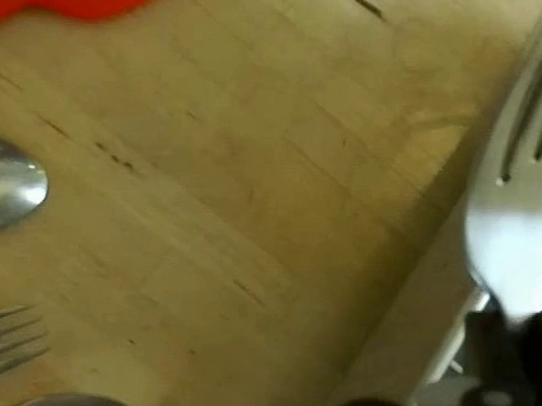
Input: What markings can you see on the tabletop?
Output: It has small dark streaks and specks scattered across it.
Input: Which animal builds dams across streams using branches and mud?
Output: The beaver
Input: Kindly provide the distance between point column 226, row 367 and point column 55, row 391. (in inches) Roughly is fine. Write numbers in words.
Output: three inches
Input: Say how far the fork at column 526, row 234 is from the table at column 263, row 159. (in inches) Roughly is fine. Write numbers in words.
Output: eight inches
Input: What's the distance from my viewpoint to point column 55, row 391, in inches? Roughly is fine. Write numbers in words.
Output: thirteen inches
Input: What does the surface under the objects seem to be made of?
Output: Light-coloured wood
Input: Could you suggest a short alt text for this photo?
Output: Cutlery lies around the edges of a worn surface, seen from a wrist camera.
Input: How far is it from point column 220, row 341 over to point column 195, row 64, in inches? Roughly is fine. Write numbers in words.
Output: five inches
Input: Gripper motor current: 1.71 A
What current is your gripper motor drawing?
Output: 1.71 A
